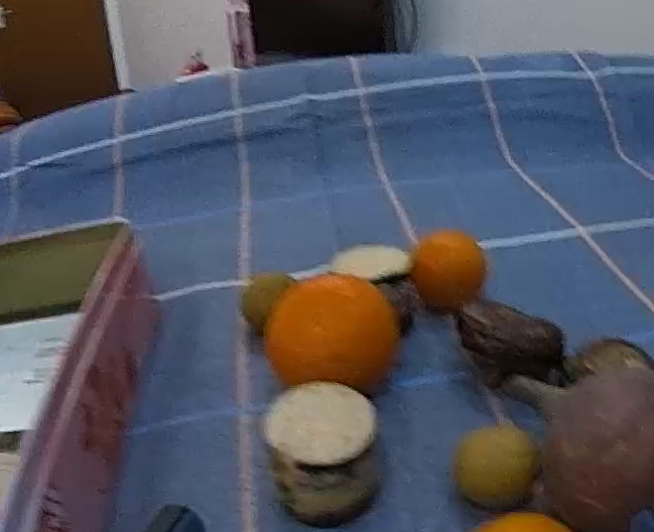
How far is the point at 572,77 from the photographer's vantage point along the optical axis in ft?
1.375

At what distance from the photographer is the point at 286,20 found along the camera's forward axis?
1938mm

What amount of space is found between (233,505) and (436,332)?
11.1 centimetres

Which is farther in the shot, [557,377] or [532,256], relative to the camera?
[532,256]

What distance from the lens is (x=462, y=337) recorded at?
209 millimetres

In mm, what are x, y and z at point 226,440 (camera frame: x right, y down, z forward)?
(-36, 60, 204)

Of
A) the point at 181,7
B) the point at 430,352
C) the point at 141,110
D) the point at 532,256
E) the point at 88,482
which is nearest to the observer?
the point at 88,482

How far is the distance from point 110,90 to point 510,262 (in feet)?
14.656

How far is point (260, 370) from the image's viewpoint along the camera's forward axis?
0.771 feet

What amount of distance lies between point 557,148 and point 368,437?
1.031 feet

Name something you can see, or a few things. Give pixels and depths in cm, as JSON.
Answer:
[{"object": "blue checked tablecloth", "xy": [532, 187], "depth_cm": 35.9}, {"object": "larger orange", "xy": [330, 332], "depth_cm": 19.9}, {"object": "pink rectangular metal tin", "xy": [90, 405], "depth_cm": 18.8}, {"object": "big reddish-brown round fruit", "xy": [616, 455], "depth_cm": 12.7}, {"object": "small yellow-green fruit", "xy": [496, 465], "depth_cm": 15.6}]

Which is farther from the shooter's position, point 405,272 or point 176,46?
point 176,46

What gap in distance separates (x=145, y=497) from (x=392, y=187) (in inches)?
9.84

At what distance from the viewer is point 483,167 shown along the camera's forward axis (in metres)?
0.390

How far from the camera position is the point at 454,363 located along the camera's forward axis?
22.6 centimetres

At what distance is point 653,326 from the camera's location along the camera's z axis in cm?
22.8

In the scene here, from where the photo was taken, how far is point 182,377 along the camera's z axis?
0.783 feet

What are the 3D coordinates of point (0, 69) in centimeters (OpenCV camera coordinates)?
(-227.6, -140.1, 361.4)
